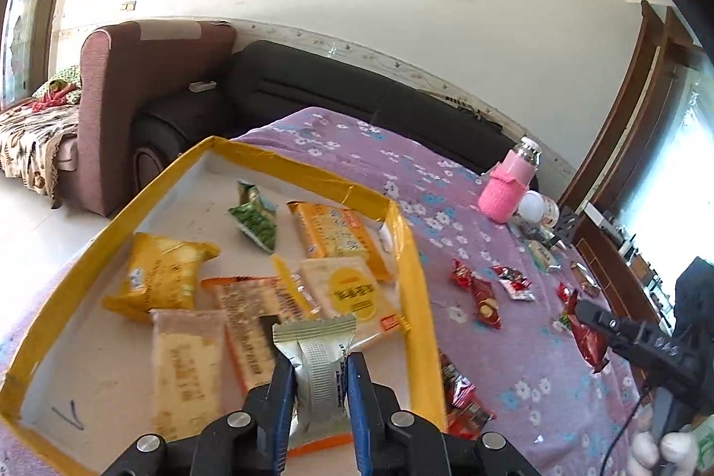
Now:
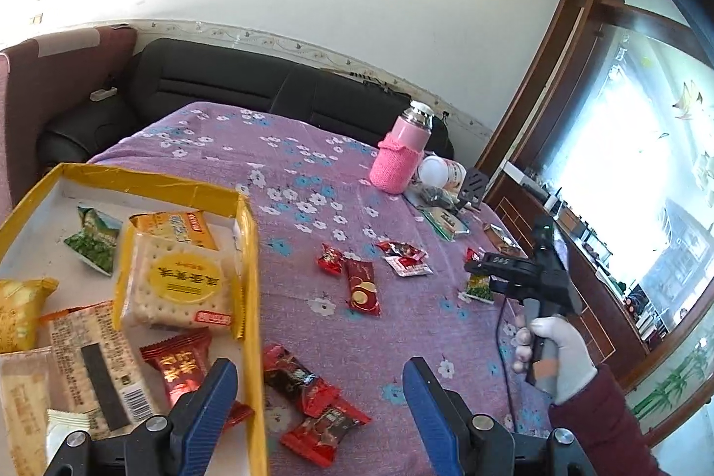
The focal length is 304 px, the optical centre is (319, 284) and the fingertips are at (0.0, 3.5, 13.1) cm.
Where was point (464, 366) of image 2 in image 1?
[557, 386]
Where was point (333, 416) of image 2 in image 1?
[474, 410]
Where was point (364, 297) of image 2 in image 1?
[489, 311]
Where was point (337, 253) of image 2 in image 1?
[467, 269]
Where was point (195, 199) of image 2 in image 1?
[348, 198]
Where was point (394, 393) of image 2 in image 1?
[510, 399]
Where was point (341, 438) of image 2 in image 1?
[481, 427]
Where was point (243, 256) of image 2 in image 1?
[396, 260]
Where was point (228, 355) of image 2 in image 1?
[393, 346]
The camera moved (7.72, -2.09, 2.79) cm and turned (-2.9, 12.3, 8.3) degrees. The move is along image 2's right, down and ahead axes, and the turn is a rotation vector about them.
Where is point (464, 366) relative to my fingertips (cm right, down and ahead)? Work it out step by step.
Same point in image 1: (557, 386)
Lens distortion: too large to triangulate
Depth by eye ≈ 30.1 cm
Right of the camera ≈ 16.0 cm
Down from the camera ≈ 9.1 cm
Offset = (right, down, depth) − fingertips = (16.0, 9.1, 30.1) − (0.0, 3.5, 13.1) = (16.0, 5.6, 17.0) cm
Between the fingers? no
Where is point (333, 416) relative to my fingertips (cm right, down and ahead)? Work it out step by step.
Same point in image 1: (474, 410)
Lens distortion: too large to triangulate
Depth by eye ≈ 19.7 cm
Right of the camera ≈ 1.0 cm
Down from the camera ≈ 9.2 cm
Offset = (right, down, depth) − fingertips = (1.0, 9.2, 19.7) − (0.0, 3.5, 13.1) = (1.0, 5.7, 6.6) cm
Between the fingers? no
